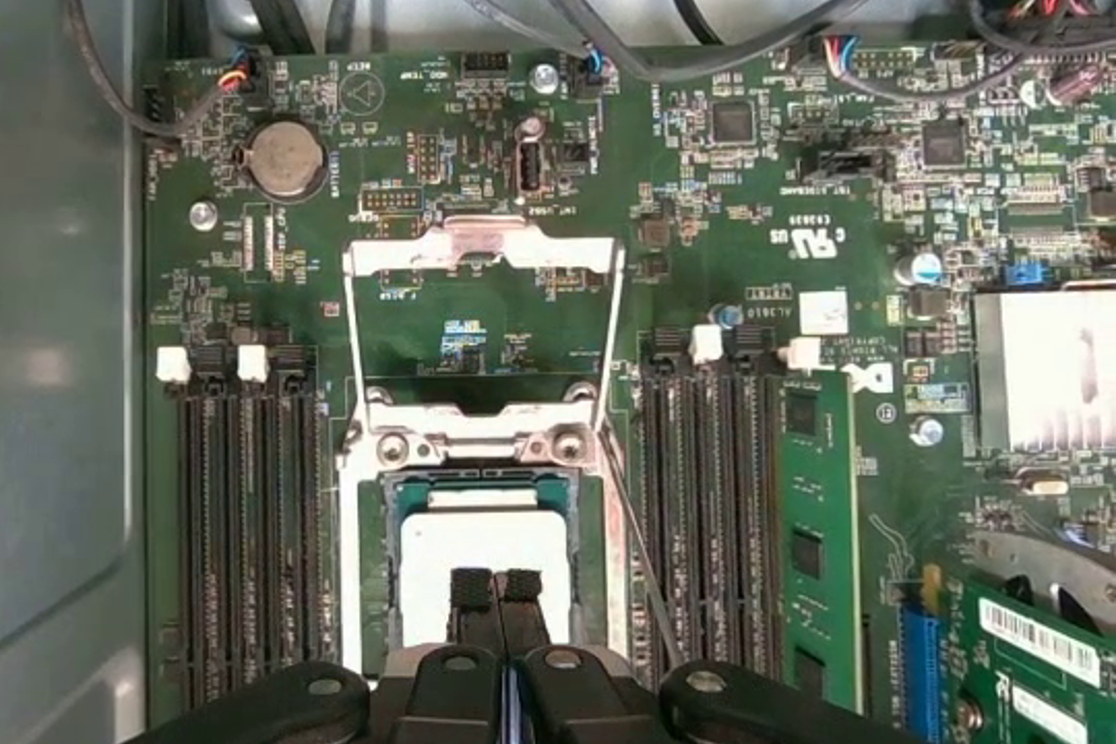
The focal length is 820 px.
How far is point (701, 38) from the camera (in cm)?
23.3
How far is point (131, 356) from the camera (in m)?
0.216
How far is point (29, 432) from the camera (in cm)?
16.8
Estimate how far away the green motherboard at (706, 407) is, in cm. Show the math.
True size ≈ 25.0 cm
Opposite edges: (147, 407), (1100, 407)
Size in pixels = 1100 - 147 = 953 px
Distance = focal length · true size / size in pixels = 820 · 25.0 / 953 = 21.5 cm
